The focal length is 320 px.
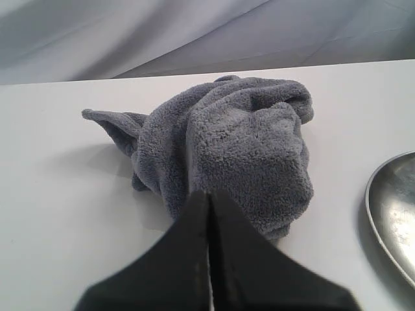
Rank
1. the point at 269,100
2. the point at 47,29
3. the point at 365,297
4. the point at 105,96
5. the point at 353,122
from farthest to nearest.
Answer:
the point at 47,29
the point at 105,96
the point at 353,122
the point at 269,100
the point at 365,297

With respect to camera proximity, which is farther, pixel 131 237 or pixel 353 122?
pixel 353 122

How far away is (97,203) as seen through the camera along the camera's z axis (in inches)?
14.57

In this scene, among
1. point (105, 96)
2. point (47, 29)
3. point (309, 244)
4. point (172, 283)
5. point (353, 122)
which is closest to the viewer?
point (172, 283)

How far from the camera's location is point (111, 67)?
118.0 centimetres

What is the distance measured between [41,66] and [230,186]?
1.11m

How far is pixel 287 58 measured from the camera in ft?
4.10

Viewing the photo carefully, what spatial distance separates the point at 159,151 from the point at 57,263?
14.2 centimetres

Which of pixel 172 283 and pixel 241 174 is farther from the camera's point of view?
pixel 241 174

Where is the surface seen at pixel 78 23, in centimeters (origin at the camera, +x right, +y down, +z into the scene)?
(-42.6, -39.1, 107.0)

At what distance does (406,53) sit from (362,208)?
116.3cm

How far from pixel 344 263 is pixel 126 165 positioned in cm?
27.9

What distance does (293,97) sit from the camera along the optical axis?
0.39 meters

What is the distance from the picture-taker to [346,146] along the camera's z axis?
1.410 ft

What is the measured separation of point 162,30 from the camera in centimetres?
112.4

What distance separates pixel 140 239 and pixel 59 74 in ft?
3.34

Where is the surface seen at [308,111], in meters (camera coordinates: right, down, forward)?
(0.131, -0.039, 0.410)

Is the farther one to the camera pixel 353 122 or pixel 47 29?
pixel 47 29

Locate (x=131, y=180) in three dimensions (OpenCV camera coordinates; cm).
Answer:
(-9.0, 4.8, 38.9)

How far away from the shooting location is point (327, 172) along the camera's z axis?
0.39m

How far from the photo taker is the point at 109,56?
45.38 inches

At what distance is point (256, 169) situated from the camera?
262mm

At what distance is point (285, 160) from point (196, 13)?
3.168ft
